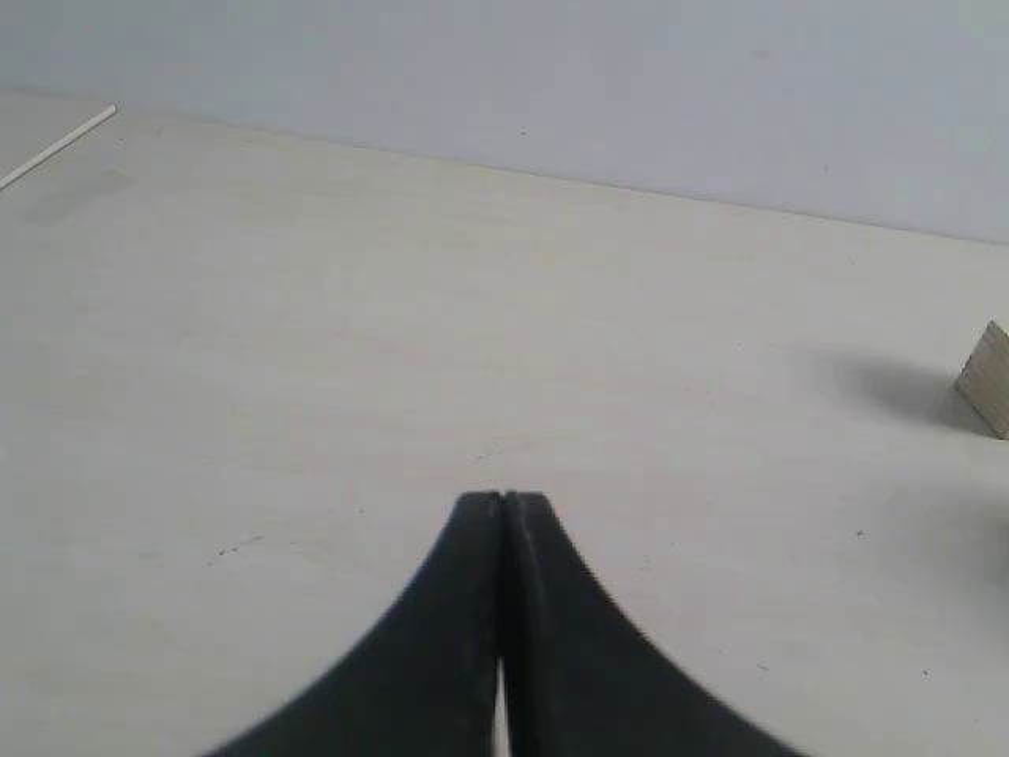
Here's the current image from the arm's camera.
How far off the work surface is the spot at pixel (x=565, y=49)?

It's 10.7cm up.

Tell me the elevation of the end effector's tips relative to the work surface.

The tips are 17.4cm up.

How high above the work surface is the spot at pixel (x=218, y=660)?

Its height is 0.0cm.

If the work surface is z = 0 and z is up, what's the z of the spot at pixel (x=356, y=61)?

It's 7.3cm up.

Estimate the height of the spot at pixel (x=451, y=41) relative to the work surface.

Its height is 10.0cm.

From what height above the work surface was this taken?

The camera is at 26.9cm.

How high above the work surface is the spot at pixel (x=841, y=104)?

It's 9.7cm up.

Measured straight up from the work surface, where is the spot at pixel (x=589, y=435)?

It's 0.0cm up.

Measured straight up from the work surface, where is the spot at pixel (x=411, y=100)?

It's 4.8cm up.

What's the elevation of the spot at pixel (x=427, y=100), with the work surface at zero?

Its height is 5.1cm.

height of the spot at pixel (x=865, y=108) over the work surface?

It's 9.6cm up.

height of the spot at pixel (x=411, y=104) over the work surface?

Its height is 4.5cm.

